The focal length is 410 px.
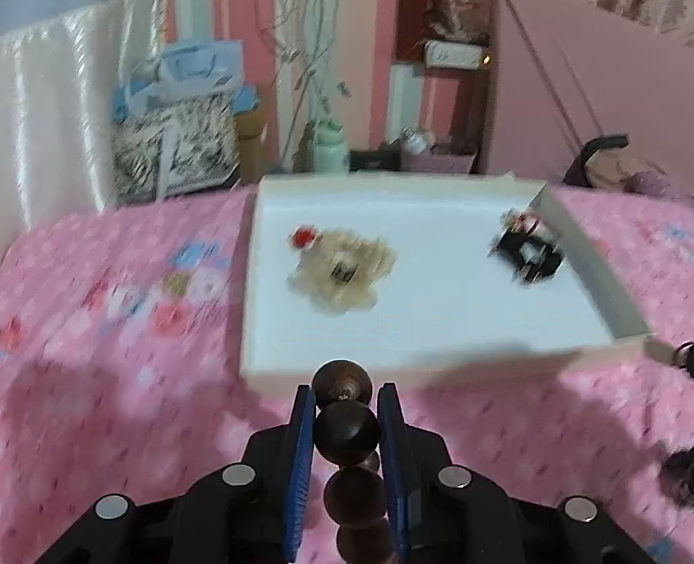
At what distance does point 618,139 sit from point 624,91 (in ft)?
0.503

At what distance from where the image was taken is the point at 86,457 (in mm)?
216

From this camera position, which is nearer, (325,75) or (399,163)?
(325,75)

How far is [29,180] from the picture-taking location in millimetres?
401

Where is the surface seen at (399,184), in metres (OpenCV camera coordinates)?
(0.056, -0.105, 0.438)

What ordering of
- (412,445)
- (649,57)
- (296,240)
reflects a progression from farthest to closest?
(649,57)
(296,240)
(412,445)

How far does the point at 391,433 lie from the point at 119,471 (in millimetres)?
216

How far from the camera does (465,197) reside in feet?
1.488

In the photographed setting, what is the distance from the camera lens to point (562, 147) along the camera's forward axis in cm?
100.8

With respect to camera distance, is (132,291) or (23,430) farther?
(132,291)

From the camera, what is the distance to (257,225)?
14.53 inches

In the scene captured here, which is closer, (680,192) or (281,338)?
(281,338)

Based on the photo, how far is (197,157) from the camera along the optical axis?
63.1 centimetres

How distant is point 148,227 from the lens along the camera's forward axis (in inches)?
15.74

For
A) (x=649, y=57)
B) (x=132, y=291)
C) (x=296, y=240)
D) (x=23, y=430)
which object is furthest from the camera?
(x=649, y=57)

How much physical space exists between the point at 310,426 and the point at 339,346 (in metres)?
0.205

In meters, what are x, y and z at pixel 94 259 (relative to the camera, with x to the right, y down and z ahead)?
(-0.251, -0.024, 0.360)

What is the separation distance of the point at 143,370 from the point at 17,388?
116 mm

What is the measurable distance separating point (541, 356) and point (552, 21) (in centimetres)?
99.8

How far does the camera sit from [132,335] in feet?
0.937

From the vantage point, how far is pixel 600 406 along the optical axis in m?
0.271

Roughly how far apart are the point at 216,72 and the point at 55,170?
54.5 centimetres

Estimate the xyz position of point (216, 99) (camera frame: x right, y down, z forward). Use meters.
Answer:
(-0.214, -0.302, 0.617)
